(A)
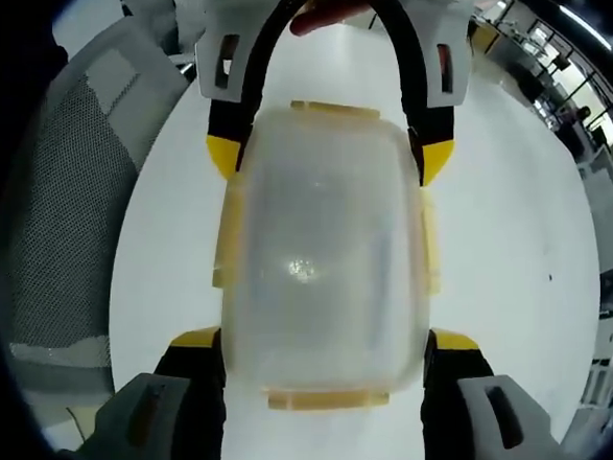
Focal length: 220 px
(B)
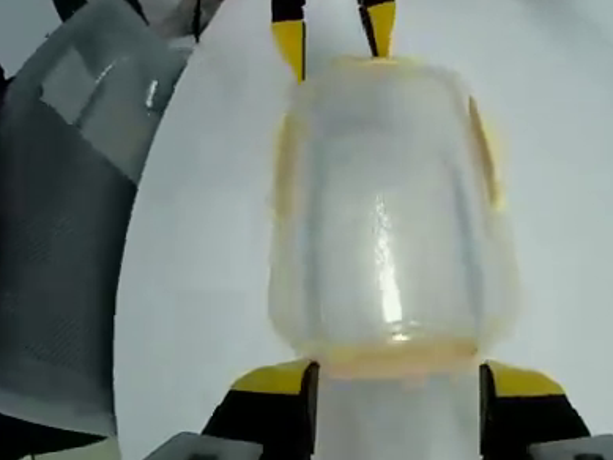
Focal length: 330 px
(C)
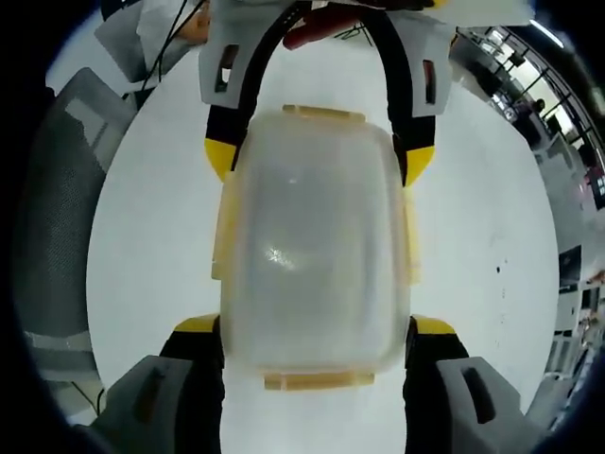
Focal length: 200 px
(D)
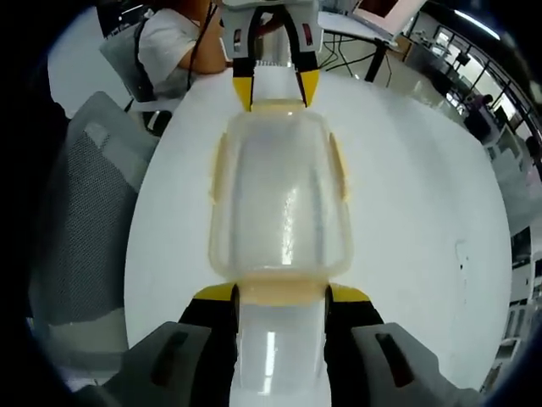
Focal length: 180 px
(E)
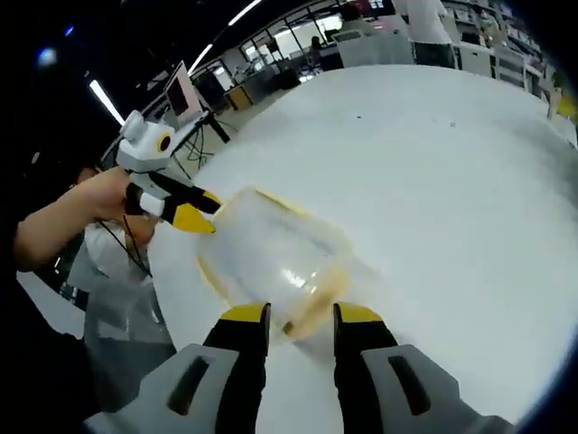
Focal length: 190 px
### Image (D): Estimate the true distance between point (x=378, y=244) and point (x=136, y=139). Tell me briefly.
Between point (x=378, y=244) and point (x=136, y=139), the distance is 16.6 inches.

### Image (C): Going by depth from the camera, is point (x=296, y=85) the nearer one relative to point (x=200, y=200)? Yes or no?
no

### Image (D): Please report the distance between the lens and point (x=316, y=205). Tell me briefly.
The photo places point (x=316, y=205) at a depth of 8.3 inches.

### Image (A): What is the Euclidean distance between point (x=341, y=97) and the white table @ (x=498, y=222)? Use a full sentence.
The vector from point (x=341, y=97) to the white table @ (x=498, y=222) has a length of 9.7 inches.

